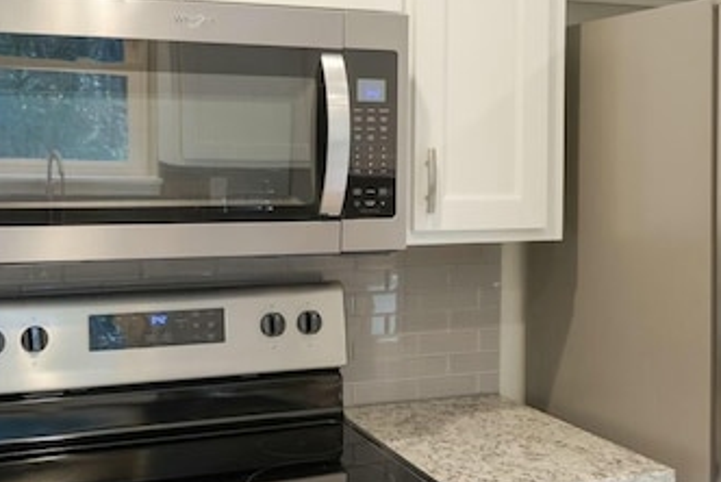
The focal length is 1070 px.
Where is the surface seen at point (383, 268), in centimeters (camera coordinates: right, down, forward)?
(5, 6, 235)

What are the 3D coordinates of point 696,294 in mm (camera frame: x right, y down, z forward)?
(590, 94, 1862)

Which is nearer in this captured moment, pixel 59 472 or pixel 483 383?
pixel 59 472

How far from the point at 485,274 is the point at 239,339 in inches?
24.5

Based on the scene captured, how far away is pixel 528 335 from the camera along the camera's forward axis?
8.04ft

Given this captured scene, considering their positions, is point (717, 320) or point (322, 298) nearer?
point (717, 320)

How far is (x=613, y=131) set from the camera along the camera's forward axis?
2100 mm

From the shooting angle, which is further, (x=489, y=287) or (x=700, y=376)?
(x=489, y=287)

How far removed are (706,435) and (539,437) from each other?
0.35 metres

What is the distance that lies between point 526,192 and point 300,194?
1.58 feet

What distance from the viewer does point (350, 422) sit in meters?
2.20

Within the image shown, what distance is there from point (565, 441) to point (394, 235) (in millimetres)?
531

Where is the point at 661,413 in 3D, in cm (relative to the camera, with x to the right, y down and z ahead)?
(56, 32, 197)

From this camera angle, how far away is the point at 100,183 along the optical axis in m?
1.77

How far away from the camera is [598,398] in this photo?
217 centimetres

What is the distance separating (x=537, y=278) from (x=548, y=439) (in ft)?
1.46

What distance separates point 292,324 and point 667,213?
0.76 m

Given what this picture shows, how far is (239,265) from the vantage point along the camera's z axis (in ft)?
7.29

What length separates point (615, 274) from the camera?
6.90ft

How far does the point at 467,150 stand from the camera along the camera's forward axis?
2.05 m

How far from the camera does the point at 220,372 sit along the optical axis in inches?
82.4
